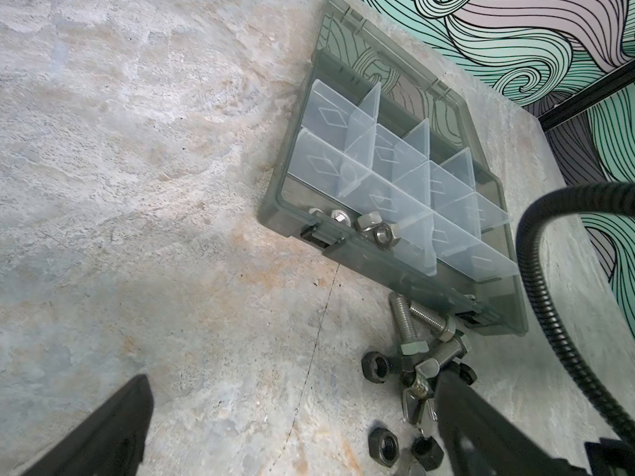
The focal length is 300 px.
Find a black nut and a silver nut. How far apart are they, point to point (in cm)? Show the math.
Black nut: at (383, 441), depth ≈ 23.8 cm
Silver nut: at (371, 219), depth ≈ 29.6 cm
Offset across the image ≈ 16.1 cm
Depth offset = 29.6 - 23.8 = 5.8 cm
Straight-line distance = √(offset across the image² + depth offset²) = √(16.1² + 5.8²) = 17.1 cm
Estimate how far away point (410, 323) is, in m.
0.281
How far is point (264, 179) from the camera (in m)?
0.284
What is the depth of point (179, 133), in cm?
25.9
